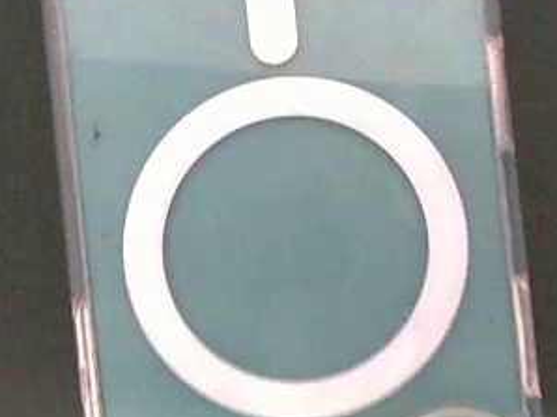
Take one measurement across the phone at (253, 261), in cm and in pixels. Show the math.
Physical span ~ 7.6 cm
Edges: (71, 280), (521, 234)
Span in pixels = sqrt((521 - 71)**2 + (280 - 234)**2) = 452 px
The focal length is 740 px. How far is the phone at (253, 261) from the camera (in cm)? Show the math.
Distance = focal length * physical span / span in pixels = 740 * 7.6 / 452 = 12.4 cm
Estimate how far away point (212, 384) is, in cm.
11.9
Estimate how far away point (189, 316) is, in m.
0.120
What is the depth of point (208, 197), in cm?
12.0
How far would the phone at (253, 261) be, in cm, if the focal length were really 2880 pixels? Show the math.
Distance = focal length * physical span / span in pixels = 2880 * 7.6 / 452 = 48.4 cm
